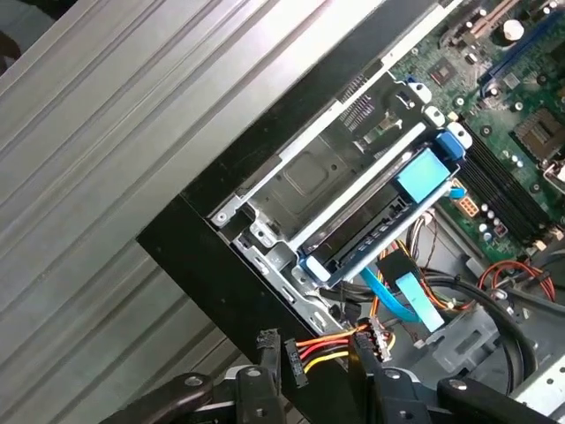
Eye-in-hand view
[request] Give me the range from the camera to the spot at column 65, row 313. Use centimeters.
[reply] 36.1 cm
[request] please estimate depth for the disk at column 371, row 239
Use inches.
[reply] 8.3 in
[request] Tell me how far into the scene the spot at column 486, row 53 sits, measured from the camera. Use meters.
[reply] 0.337 m
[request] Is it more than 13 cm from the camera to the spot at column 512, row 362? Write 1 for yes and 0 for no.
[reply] 1
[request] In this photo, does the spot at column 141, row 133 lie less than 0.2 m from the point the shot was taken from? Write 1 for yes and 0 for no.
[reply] 0
